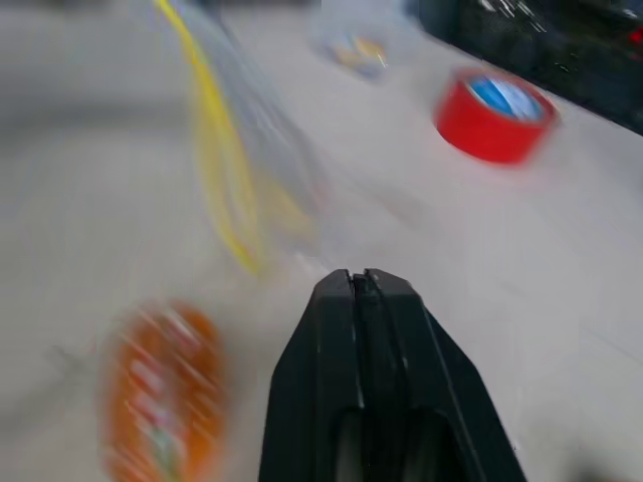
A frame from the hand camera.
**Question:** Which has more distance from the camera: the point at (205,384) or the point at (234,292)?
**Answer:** The point at (234,292), by depth.

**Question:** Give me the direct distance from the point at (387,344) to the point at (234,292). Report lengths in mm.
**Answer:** roughly 162 millimeters

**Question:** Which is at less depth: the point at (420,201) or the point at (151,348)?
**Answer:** The point at (151,348) sits closer.

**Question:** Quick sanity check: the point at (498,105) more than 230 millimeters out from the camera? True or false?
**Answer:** true

